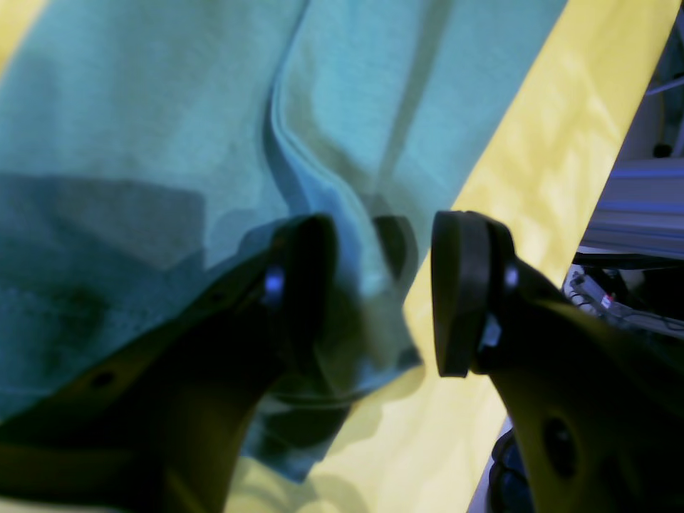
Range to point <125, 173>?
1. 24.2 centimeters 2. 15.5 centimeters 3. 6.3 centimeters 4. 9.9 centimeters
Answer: 4. 9.9 centimeters
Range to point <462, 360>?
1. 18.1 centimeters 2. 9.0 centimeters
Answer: 2. 9.0 centimeters
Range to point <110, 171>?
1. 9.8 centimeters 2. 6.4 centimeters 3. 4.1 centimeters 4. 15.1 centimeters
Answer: 1. 9.8 centimeters
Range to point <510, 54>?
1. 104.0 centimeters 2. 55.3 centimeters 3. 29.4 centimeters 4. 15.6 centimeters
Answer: 4. 15.6 centimeters
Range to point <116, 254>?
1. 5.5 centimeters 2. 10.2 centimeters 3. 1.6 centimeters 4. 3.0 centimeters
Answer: 2. 10.2 centimeters
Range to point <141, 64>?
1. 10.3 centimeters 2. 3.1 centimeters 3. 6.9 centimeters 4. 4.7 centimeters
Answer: 1. 10.3 centimeters
